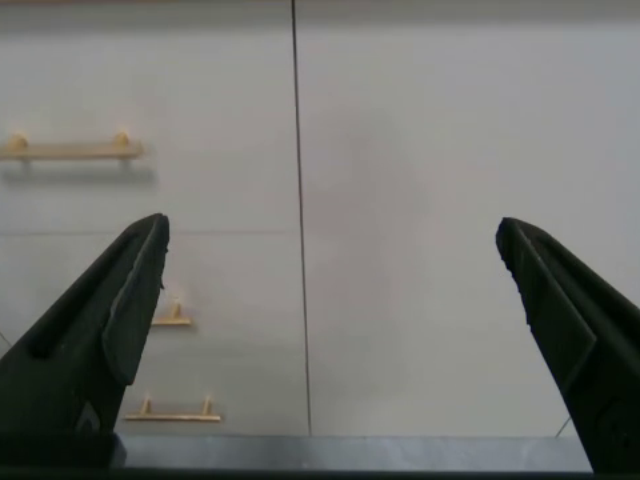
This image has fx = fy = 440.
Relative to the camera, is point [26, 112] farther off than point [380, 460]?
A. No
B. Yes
A.
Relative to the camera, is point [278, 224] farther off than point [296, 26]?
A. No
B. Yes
B.
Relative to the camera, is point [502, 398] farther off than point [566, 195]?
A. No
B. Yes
B.
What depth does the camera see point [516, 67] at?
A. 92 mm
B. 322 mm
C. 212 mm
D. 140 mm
B.
